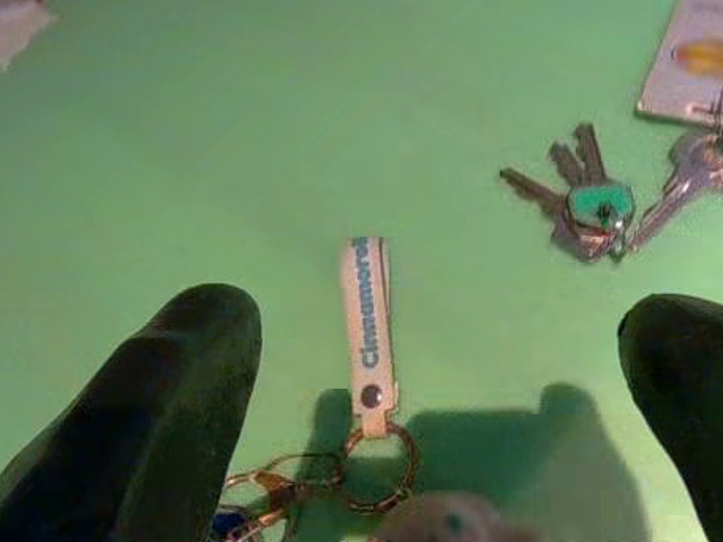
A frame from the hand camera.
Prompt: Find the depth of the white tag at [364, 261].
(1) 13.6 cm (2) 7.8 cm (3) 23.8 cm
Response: 3

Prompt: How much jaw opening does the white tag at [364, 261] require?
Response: 1.5 cm

